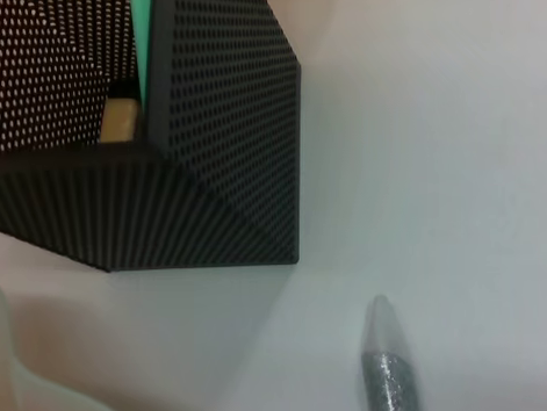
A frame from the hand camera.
How much distance lies between the spot at pixel [368, 260] and the spot at pixel [50, 365], point to point in inches? Answer in JSON.

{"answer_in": 4.5}

How much distance lies between the spot at pixel [56, 301] and the spot at pixel [202, 37], point to point in inches? Answer in JSON.

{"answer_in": 5.2}

How much distance lies between the spot at pixel [86, 365] and the spot at pixel [50, 390], point to point in inches? Answer in JSON.

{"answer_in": 2.5}

whats closer to the camera the spot at pixel [50, 365] or the spot at pixel [202, 37]
Answer in JSON.

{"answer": "spot at pixel [202, 37]"}

i need the depth for the spot at pixel [56, 301]
Answer in inches. Answer in JSON.

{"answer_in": 9.8}

Depth comparison between the spot at pixel [50, 390] and the spot at pixel [368, 260]: which is farther? Answer in JSON.

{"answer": "spot at pixel [368, 260]"}

the depth at the spot at pixel [287, 279] in inches? Answer in JSON.

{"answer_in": 8.9}

